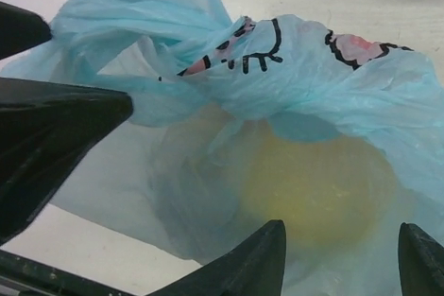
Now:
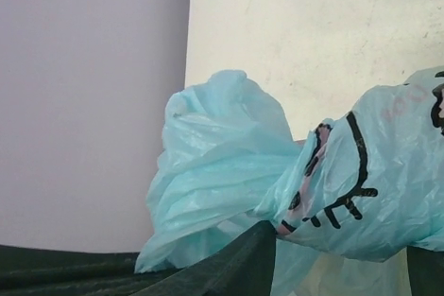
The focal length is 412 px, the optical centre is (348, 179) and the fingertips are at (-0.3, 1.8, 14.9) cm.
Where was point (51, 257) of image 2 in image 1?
out of view
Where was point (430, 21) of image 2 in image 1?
[272, 11]
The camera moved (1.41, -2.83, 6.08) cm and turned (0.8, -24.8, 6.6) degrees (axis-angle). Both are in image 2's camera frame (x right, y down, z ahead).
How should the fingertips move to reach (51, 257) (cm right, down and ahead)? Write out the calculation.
Same point in image 1: out of view, so can't triangulate
Estimated depth ≈ 15.4 cm
Right of the camera ≈ -11.3 cm
Down from the camera ≈ 2.9 cm
Offset = (right, down, depth) − fingertips = (-11.3, 2.9, 15.4) − (-0.3, 1.8, 14.9) = (-11.0, 1.1, 0.5) cm
Would closing now pinch that exact spot? no
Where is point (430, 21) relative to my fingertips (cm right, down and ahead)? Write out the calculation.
Same point in image 1: (272, 11)
Lens distortion: small
Without the rotation = (272, 11) rotated by (-0.8, 24.8, -6.6) degrees = (434, 16)
Shift in y = 16 − 21 = -5 px, too small to triangulate
Estimated depth ≈ 33.2 cm
Right of the camera ≈ 6.7 cm
Down from the camera ≈ -12.9 cm
Offset = (right, down, depth) − fingertips = (6.7, -12.9, 33.2) − (-0.3, 1.8, 14.9) = (7.0, -14.7, 18.3) cm
Would closing now pinch that exact spot? no
